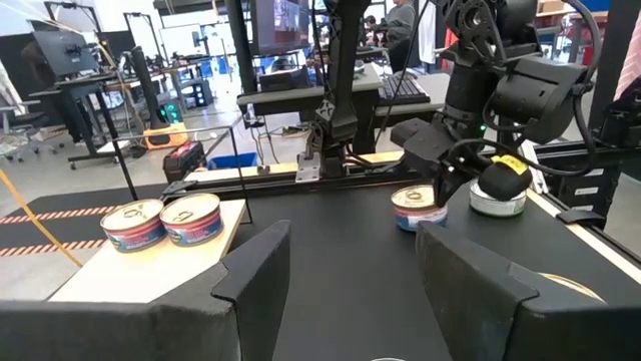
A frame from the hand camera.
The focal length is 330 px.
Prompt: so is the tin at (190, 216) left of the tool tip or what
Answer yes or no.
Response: yes

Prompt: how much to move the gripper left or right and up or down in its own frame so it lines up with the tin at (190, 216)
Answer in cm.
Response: left 20.1, then down 14.7

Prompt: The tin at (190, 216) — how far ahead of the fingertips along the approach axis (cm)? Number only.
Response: 32.4

